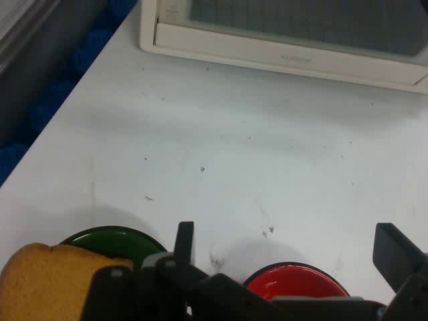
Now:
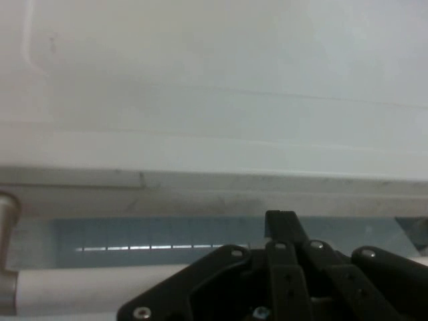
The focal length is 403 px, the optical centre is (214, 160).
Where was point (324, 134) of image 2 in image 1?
out of view
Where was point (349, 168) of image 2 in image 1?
out of view
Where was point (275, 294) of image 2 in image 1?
on the gripper
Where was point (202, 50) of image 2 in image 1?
out of view
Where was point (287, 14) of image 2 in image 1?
out of view
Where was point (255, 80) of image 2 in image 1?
out of view
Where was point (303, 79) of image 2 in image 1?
out of view
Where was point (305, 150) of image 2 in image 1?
out of view
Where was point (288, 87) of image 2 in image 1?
out of view
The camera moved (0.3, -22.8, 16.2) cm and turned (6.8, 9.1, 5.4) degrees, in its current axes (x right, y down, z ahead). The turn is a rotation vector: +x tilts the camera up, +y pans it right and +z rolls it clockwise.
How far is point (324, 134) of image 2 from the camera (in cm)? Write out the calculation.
In image 1: out of view, so can't triangulate
Depth ≈ 23.5 cm
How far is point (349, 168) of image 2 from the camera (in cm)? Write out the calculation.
In image 1: out of view, so can't triangulate
Depth ≈ 22.7 cm
